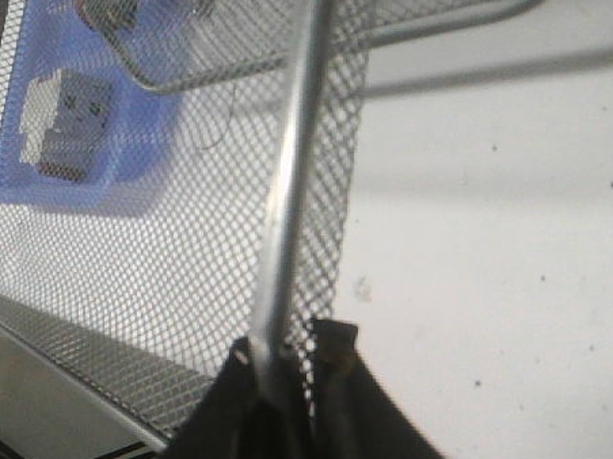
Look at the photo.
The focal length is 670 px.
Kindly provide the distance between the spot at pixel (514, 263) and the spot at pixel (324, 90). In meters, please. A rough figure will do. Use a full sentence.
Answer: Between the spot at pixel (514, 263) and the spot at pixel (324, 90), the distance is 0.13 meters.
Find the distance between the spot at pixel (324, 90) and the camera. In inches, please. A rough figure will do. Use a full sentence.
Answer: The distance from the camera to the spot at pixel (324, 90) is 4 inches.
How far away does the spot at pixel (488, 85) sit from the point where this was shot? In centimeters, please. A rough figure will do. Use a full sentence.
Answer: From where the picture was taken, the spot at pixel (488, 85) is about 22 centimeters away.
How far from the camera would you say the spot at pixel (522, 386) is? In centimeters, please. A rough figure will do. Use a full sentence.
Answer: From the lens, the spot at pixel (522, 386) is about 20 centimeters away.
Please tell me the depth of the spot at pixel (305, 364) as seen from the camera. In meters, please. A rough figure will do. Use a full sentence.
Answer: Along the camera's viewing axis, the spot at pixel (305, 364) is 0.10 meters out.
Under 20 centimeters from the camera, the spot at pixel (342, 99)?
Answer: yes
